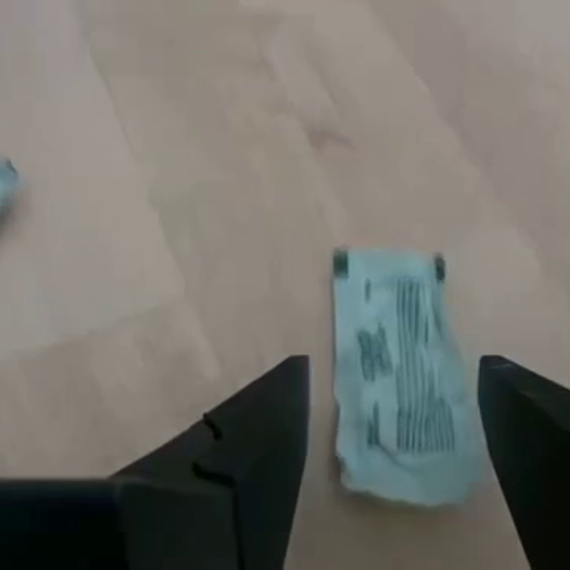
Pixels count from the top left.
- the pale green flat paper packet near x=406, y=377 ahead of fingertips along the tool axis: 10 mm
